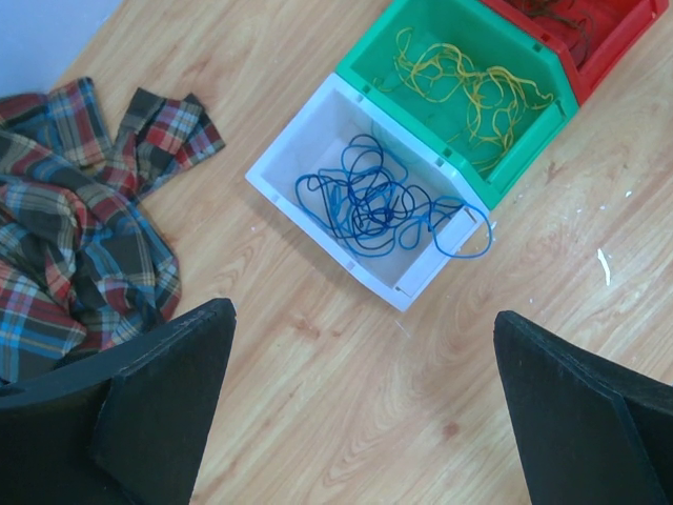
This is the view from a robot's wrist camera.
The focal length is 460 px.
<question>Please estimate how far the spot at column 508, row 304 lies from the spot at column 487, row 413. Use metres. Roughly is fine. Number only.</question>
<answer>0.10</answer>
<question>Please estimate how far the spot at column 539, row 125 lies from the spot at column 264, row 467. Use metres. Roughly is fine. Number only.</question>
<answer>0.42</answer>
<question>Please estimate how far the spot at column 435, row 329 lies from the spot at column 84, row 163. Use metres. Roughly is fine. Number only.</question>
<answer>0.42</answer>
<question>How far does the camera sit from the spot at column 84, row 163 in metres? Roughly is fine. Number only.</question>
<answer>0.52</answer>
